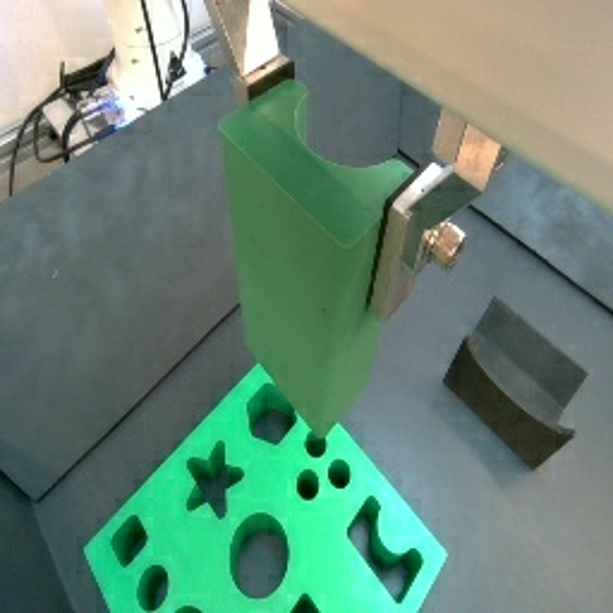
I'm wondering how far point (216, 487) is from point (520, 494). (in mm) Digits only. 327
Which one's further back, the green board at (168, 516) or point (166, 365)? point (166, 365)
